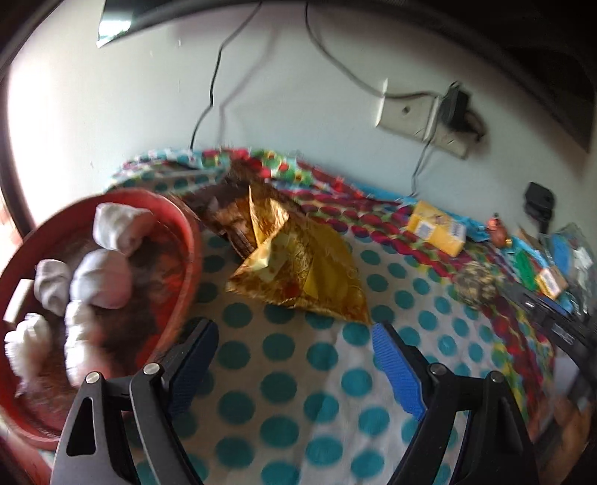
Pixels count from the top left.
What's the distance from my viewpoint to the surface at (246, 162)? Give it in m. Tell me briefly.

Looking through the camera, the surface at (246, 162) is about 0.353m away.

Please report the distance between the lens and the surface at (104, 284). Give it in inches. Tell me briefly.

Measured from the camera, the surface at (104, 284) is 5.4in away.

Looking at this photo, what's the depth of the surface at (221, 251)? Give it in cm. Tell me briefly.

The surface at (221, 251) has a depth from the camera of 23.6cm.

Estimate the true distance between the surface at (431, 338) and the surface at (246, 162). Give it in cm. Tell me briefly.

The segment joining the surface at (431, 338) and the surface at (246, 162) has a length of 36.1cm.

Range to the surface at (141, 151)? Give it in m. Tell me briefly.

The distance between the lens and the surface at (141, 151) is 0.404m.

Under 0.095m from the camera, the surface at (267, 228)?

no

